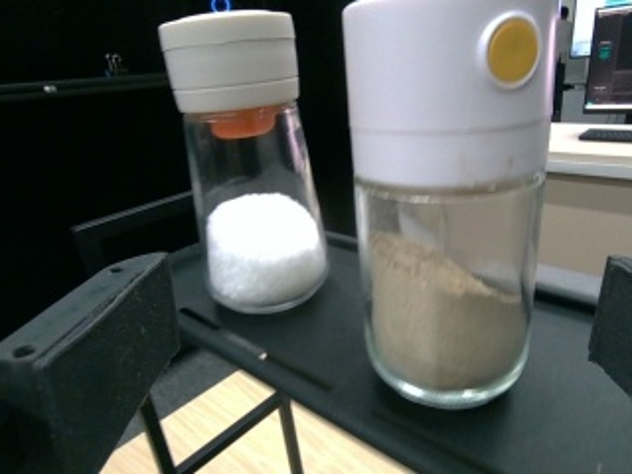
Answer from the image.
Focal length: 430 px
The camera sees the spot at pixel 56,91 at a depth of 1.18m.
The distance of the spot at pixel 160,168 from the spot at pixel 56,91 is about 0.35m.
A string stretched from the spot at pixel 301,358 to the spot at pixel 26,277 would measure 1.30m.
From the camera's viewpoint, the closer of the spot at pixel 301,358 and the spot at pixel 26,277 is the spot at pixel 301,358.
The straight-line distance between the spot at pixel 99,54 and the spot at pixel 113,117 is 0.18m.
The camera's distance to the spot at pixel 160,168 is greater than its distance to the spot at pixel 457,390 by 1.27m.
